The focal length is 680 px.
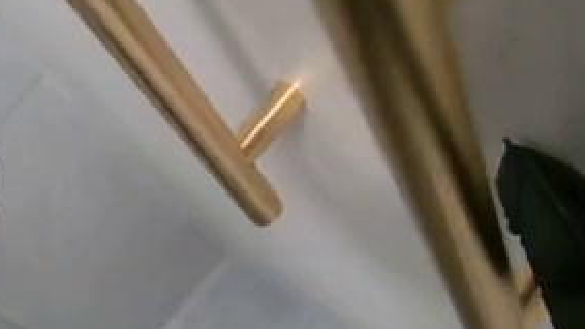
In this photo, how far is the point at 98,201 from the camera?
68.1 cm

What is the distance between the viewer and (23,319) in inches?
27.13

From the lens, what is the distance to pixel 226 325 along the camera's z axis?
83.7 centimetres

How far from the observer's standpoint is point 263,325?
82.2 centimetres

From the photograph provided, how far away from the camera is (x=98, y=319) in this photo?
76.3 cm

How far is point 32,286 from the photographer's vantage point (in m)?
0.675
